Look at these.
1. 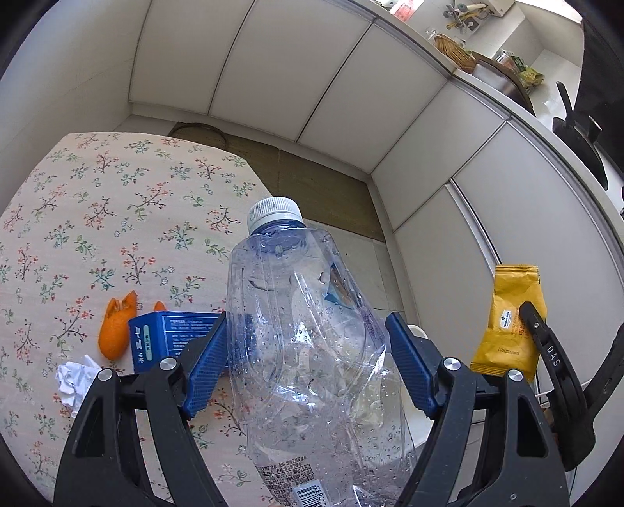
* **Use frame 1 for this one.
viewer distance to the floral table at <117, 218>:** 256 millimeters
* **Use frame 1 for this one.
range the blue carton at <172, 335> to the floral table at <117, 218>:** 211 millimeters
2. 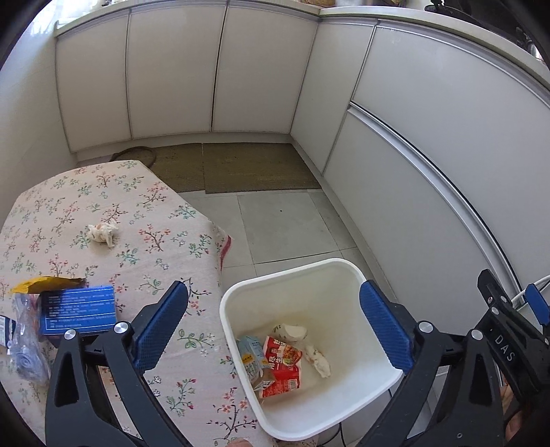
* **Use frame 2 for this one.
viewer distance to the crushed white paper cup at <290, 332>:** 406 millimeters
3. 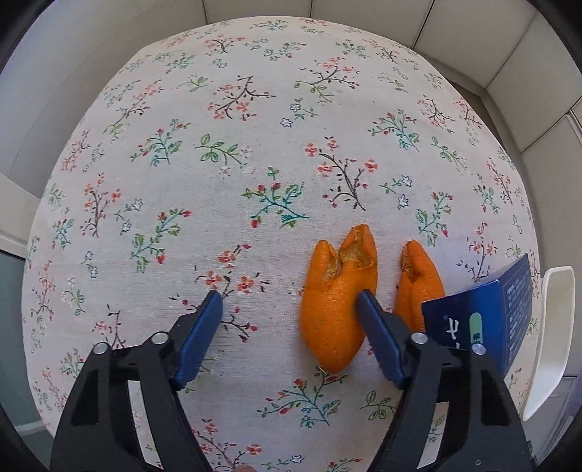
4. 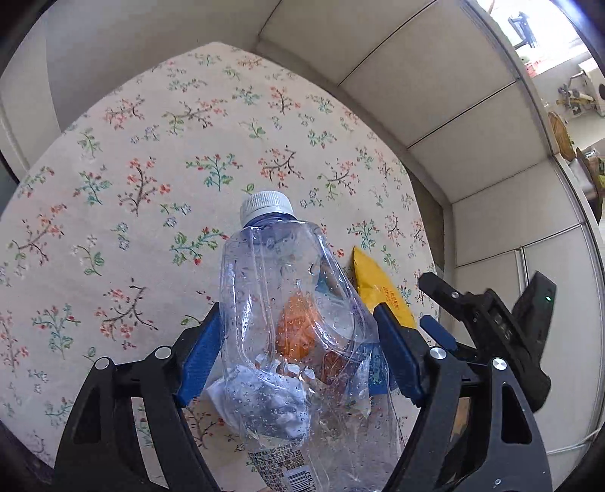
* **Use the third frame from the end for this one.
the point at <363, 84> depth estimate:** 501 millimeters
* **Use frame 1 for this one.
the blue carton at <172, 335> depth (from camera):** 177 millimeters
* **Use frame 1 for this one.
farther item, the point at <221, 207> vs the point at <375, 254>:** the point at <375, 254>
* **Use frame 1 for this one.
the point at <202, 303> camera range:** 270 millimeters
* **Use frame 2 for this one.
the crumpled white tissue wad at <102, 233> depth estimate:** 245 millimeters
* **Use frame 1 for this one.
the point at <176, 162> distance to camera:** 350 millimeters
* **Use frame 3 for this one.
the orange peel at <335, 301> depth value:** 107 millimeters
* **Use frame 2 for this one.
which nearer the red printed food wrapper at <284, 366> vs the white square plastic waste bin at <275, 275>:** the white square plastic waste bin
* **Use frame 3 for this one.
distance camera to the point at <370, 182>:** 147 millimeters
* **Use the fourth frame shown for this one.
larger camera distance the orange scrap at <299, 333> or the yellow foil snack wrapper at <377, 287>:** the yellow foil snack wrapper
